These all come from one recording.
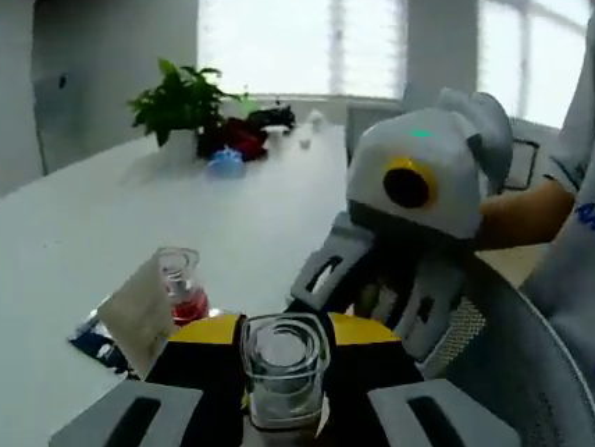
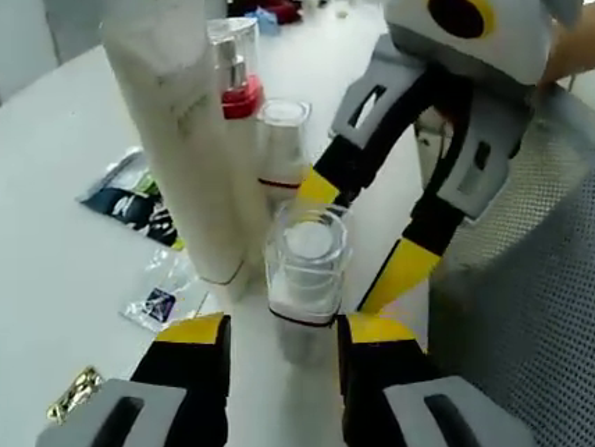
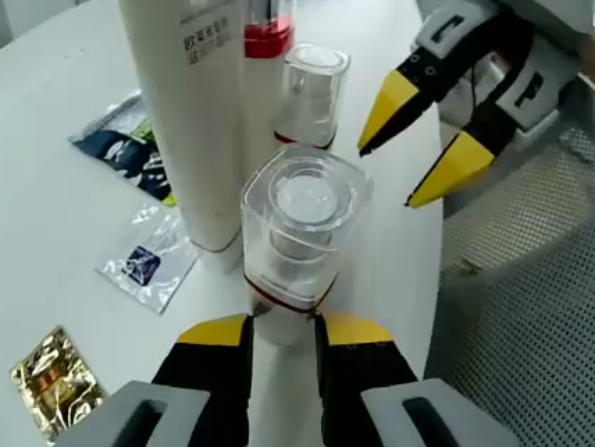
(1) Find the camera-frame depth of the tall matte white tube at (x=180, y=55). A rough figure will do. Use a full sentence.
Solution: Along the camera's viewing axis, the tall matte white tube at (x=180, y=55) is 65 mm out.
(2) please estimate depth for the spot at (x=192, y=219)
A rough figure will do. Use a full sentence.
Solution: The spot at (x=192, y=219) lies at roughly 129 mm from the camera.
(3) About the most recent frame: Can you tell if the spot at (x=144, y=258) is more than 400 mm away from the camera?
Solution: No.
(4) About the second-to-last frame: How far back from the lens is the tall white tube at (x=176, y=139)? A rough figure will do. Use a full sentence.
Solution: The distance from the camera to the tall white tube at (x=176, y=139) is 98 mm.
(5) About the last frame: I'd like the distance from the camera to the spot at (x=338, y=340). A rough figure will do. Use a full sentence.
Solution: Looking through the camera, the spot at (x=338, y=340) is about 89 mm away.
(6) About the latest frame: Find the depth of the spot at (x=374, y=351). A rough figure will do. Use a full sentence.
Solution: By my estimate, the spot at (x=374, y=351) is 82 mm from the camera.
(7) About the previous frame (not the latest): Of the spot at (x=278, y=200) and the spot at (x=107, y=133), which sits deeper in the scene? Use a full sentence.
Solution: Between the spot at (x=278, y=200) and the spot at (x=107, y=133), the greater distance from the camera belongs to the spot at (x=107, y=133).
